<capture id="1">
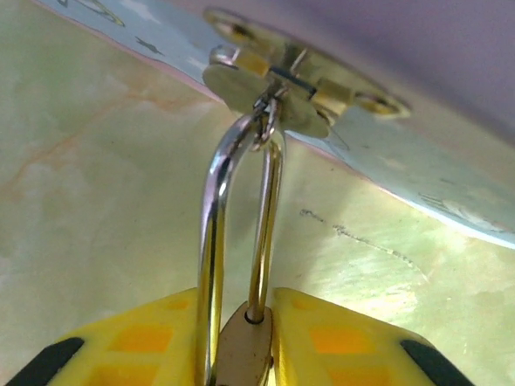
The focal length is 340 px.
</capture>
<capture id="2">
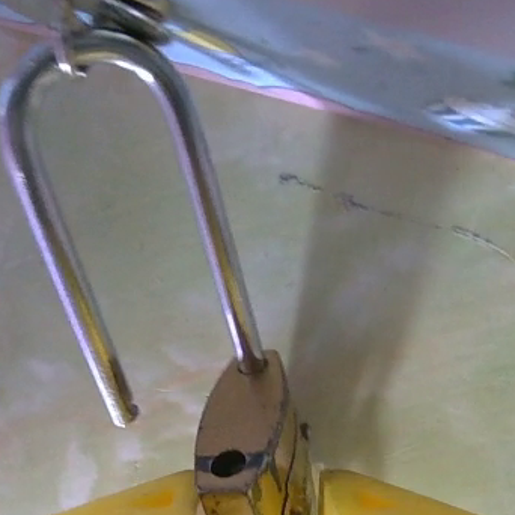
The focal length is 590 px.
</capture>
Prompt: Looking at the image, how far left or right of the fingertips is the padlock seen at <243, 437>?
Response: 0.3 centimeters to the left.

